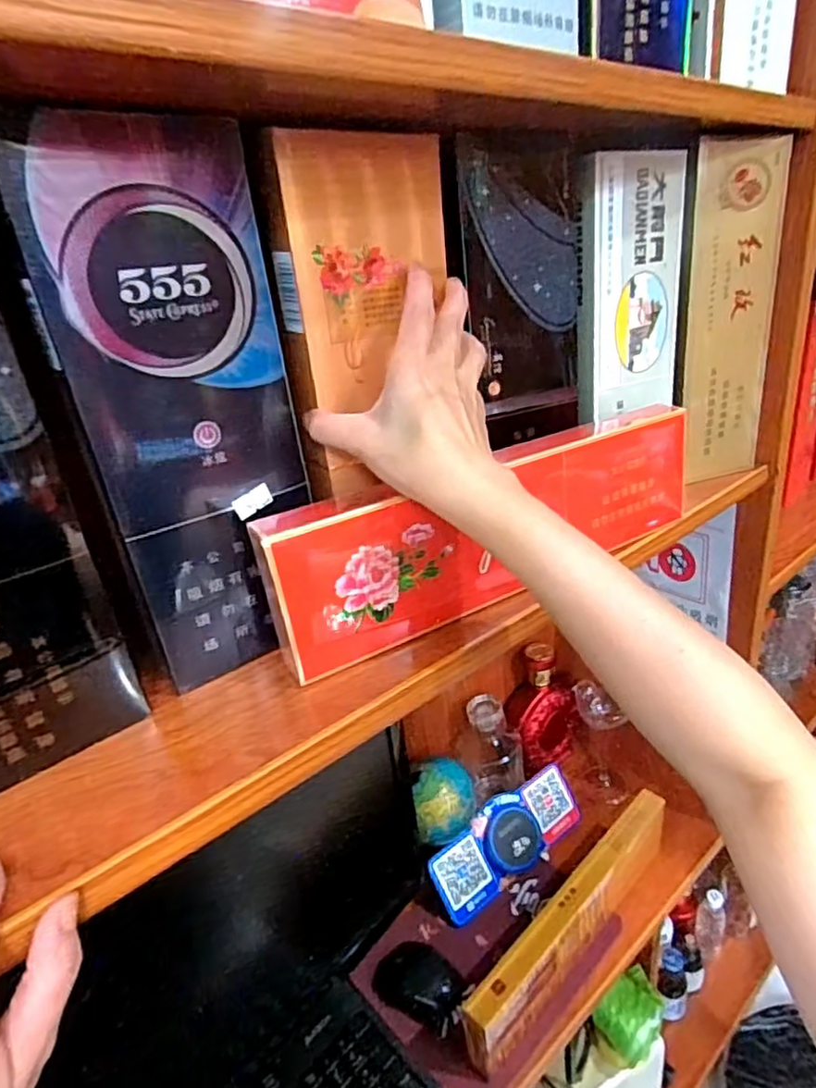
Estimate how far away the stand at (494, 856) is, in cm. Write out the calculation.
Edge pixels: (437, 895), (569, 783)
Actual span ≈ 22.2 cm
Apparent span = √((569 − 437)² + (895 − 783)²) = 173 px
Focal length ≈ 630 px
Distance = focal length × actual span ÷ apparent span = 630 × 22.2 ÷ 173 = 80.8 cm
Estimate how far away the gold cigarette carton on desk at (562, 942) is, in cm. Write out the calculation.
Edge pixels: (660, 797), (469, 1059)
Actual span ≈ 34.9 cm
Apparent span = √((660 − 469)² + (1059 − 797)²) = 324 px
Distance = focal length × actual span ÷ apparent span = 630 × 34.9 ÷ 324 = 67.9 cm
